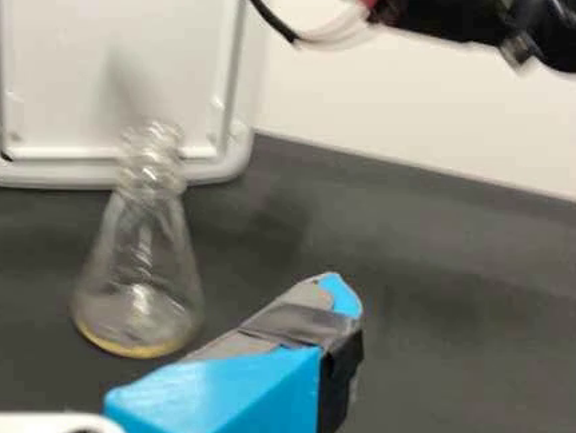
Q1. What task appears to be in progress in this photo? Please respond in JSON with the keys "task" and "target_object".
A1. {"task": "moving a gripper near glassware, possibly to grasp it", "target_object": "conical glass flask"}

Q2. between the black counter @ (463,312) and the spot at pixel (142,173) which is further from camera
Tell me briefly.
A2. It would be the black counter @ (463,312).

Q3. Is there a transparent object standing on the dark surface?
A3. Yes, there is.

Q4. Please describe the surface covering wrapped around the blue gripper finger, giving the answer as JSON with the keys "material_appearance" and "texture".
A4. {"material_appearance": "grey and black tape-like wrapping", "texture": "creased and wrinkled"}

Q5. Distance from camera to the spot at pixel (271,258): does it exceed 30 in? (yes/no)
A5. No.

